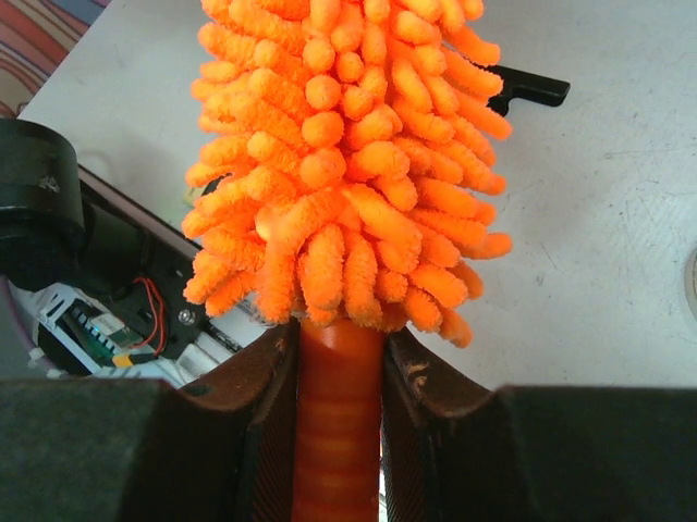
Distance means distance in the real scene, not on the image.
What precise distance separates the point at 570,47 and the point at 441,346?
0.814 feet

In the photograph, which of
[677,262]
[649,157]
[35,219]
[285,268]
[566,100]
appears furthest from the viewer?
[566,100]

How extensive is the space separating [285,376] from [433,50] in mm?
94

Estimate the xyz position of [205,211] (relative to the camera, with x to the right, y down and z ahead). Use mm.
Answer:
(-36, -14, 110)

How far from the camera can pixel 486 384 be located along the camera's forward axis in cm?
26.7

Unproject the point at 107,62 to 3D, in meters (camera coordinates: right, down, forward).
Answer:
(-0.259, -0.220, 0.461)

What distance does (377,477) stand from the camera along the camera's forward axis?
0.114 meters

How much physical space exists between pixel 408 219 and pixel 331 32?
0.167ft

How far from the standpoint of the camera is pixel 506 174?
1.004 ft

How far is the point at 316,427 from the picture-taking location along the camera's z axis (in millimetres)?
112

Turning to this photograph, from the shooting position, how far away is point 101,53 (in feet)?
1.537

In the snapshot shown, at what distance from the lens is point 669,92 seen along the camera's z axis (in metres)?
0.295

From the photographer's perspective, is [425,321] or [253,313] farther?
[253,313]

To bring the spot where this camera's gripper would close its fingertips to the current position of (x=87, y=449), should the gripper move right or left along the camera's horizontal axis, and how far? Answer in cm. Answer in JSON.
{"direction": "left", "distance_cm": 1.7}

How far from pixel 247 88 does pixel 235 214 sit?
0.102ft

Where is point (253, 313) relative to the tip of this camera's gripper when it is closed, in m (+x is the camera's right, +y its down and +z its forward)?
(-0.069, 0.019, 0.173)

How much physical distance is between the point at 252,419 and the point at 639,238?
11.48 inches

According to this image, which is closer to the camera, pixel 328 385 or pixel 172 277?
pixel 328 385

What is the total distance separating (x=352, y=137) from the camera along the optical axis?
0.110 meters

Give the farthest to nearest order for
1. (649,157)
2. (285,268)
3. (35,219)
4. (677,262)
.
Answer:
(649,157), (677,262), (35,219), (285,268)

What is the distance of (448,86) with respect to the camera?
0.121 metres

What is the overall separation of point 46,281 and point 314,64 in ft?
0.868

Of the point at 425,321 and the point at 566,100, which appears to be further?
the point at 566,100

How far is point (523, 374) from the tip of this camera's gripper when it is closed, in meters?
0.166

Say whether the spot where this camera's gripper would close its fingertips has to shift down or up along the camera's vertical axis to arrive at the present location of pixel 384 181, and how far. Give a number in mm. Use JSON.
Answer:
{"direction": "up", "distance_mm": 39}

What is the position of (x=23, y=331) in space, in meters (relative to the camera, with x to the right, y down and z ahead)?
(-0.281, 0.057, 0.371)

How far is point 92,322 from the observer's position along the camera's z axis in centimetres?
33.7
